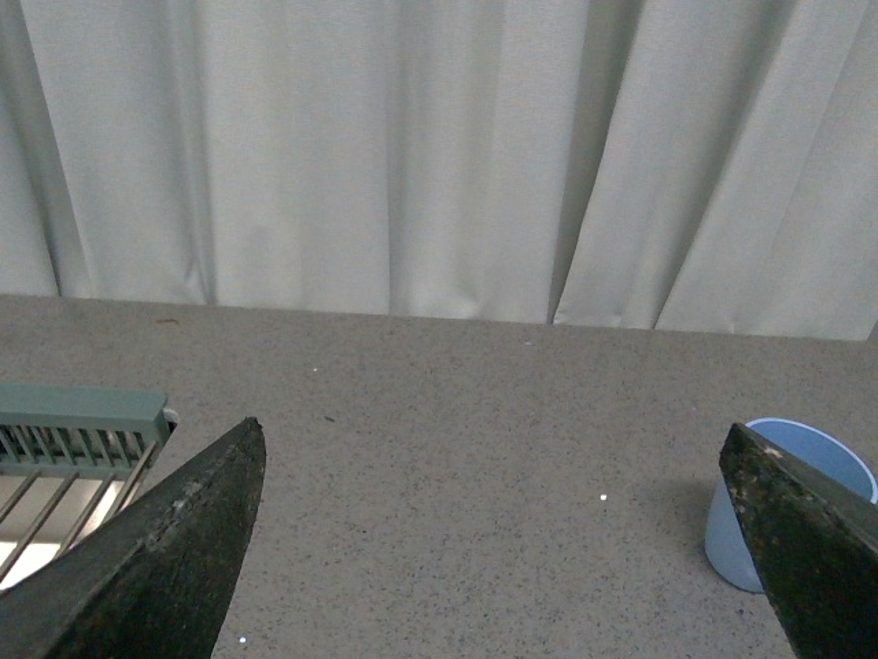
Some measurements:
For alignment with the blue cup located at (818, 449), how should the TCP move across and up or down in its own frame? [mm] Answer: It's 252 millimeters to the right and 183 millimeters down.
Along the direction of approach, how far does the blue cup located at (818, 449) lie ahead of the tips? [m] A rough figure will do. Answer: Around 0.21 meters to go.
